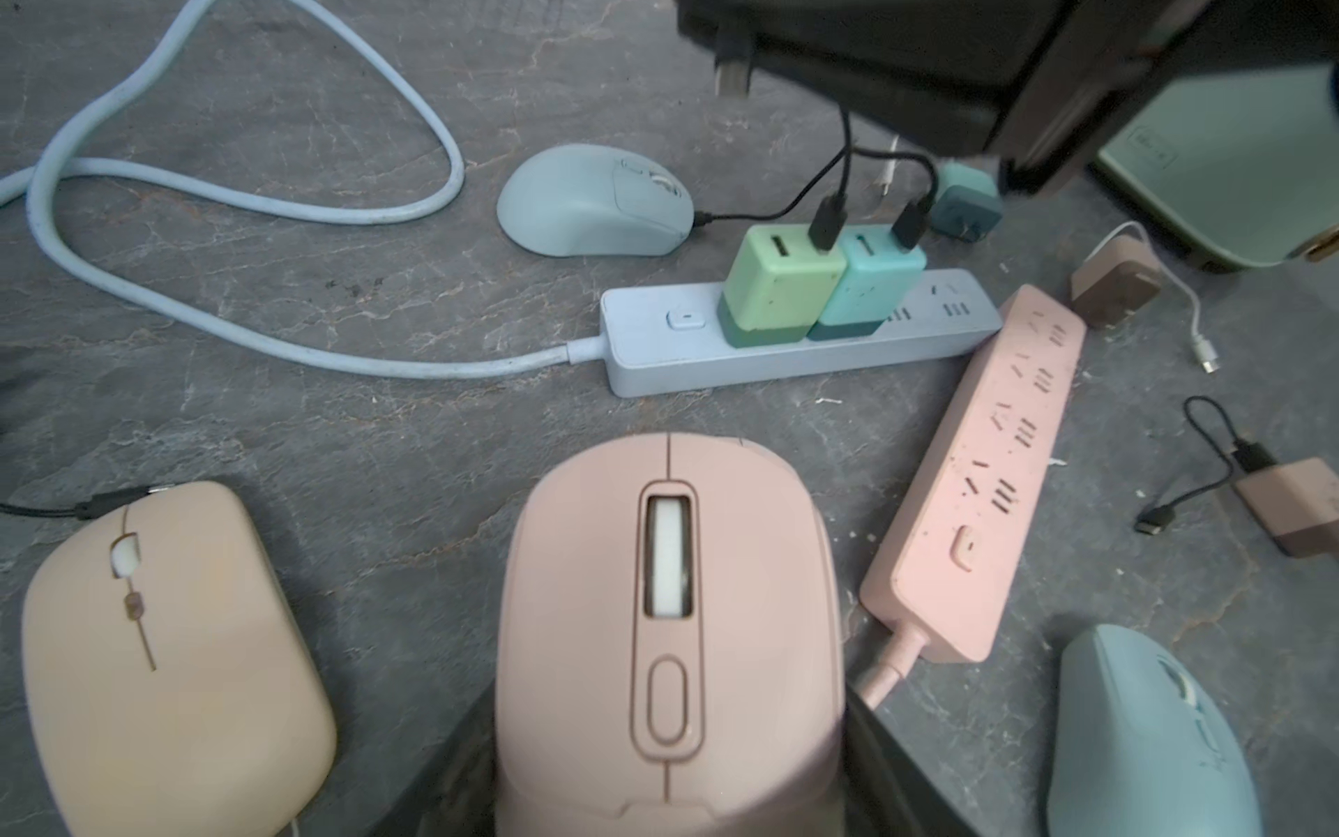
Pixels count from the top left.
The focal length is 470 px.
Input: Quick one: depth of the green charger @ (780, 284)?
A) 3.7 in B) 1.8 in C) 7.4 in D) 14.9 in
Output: C
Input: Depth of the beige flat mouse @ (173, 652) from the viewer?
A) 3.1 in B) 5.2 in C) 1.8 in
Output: B
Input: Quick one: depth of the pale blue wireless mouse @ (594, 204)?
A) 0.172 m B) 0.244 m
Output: B
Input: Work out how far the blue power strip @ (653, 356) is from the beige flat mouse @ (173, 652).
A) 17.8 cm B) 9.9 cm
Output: A
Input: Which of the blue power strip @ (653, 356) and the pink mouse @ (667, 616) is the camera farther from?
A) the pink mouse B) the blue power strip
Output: B
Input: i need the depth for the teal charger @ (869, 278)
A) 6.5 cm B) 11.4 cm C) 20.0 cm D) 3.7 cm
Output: C
